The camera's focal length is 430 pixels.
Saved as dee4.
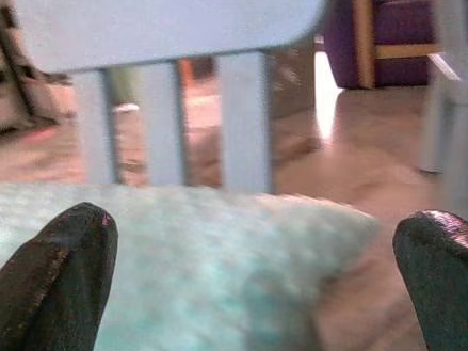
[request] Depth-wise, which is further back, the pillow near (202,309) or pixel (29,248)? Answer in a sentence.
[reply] Of the pillow near (202,309) and pixel (29,248), the one farther from the camera is the pillow near (202,309).
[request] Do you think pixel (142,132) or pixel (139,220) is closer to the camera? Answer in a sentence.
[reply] Of the two, pixel (142,132) and pixel (139,220), the one nearest the camera is pixel (139,220).
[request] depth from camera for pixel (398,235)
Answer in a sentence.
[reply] Pixel (398,235) has a depth from the camera of 10.5cm.
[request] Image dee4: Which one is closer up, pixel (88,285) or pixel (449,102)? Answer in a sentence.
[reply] From the camera's viewpoint, the closer of pixel (88,285) and pixel (449,102) is pixel (88,285).
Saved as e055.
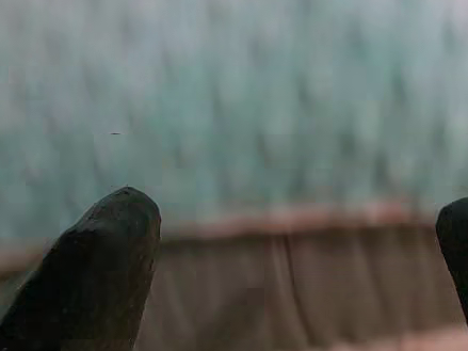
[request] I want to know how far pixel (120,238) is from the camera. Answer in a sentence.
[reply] Pixel (120,238) appears at a camera distance of 8.0cm.
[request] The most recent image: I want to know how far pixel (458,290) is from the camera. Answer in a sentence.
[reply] From the lens, pixel (458,290) is about 9.0cm away.
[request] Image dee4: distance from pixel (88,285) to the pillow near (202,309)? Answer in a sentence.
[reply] The distance of pixel (88,285) from the pillow near (202,309) is about 11.4cm.
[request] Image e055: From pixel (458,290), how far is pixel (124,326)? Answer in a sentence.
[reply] Pixel (458,290) and pixel (124,326) are 6.9cm apart.
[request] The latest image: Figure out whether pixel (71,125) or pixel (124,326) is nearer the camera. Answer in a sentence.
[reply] Of pixel (124,326) and pixel (71,125), nearest the camera position is pixel (124,326).
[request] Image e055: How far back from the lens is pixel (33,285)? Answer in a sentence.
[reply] Looking through the camera, pixel (33,285) is about 6.6cm away.
